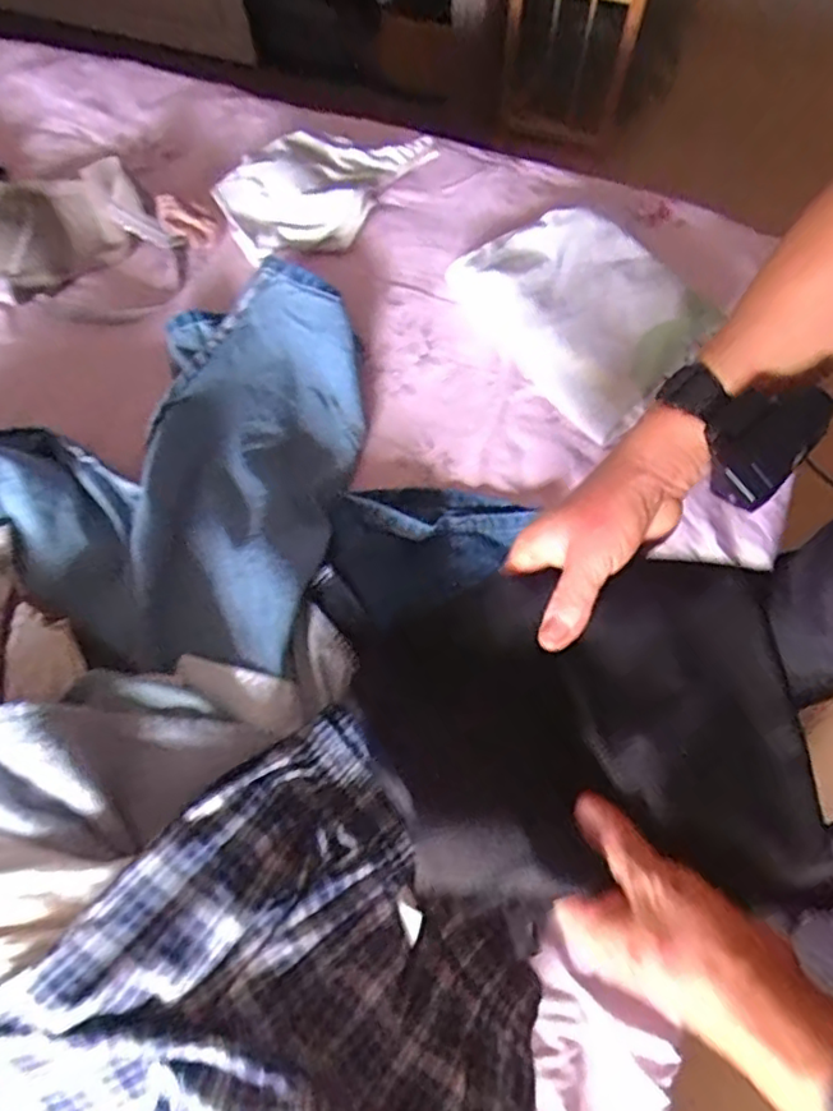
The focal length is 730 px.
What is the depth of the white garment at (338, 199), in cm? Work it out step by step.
Edges: (212, 193), (438, 156)
Actual size: about 25.7 cm
Size in the image = sqrt((438 - 212)^2 + (193 - 156)^2) = 229 px
Distance = focal length * actual size / size in the image = 730 * 25.7 / 229 = 81.9 cm
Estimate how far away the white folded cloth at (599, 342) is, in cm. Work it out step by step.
Edges: (458, 258), (637, 419)
Actual size: about 25.0 cm
Size in the image = sqrt((637 - 458)^2 + (419 - 258)^2) = 241 px
Distance = focal length * actual size / size in the image = 730 * 25.0 / 241 = 75.7 cm
